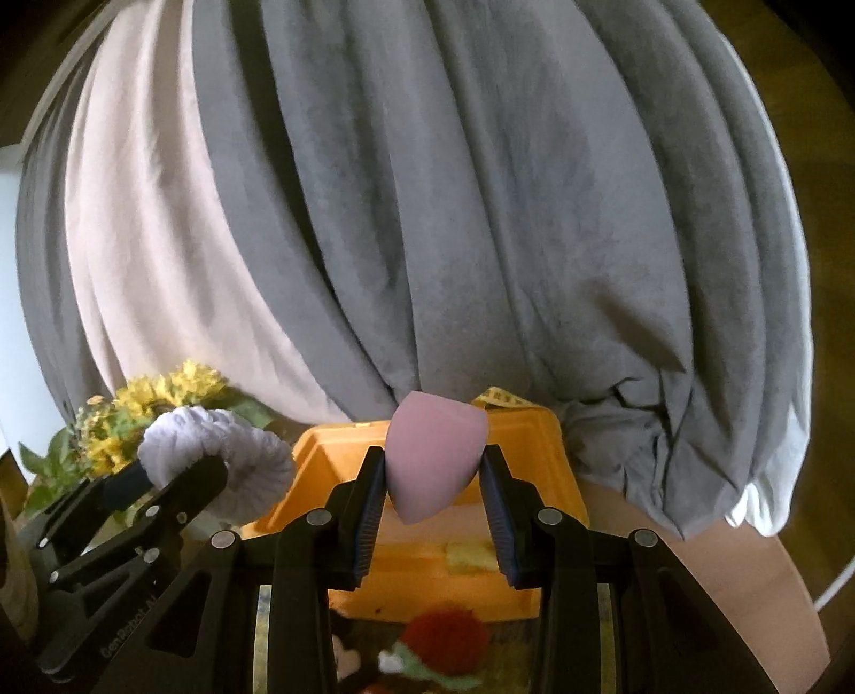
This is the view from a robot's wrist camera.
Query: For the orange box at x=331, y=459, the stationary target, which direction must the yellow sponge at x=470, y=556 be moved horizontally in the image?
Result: left
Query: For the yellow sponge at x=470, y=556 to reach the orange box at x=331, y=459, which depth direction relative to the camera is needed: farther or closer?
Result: farther
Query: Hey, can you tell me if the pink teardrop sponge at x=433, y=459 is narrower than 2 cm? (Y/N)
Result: N
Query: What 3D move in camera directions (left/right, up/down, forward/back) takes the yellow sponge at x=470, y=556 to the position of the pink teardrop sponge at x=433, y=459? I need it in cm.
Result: 2.5 to the left, then 9.3 up, then 8.4 back
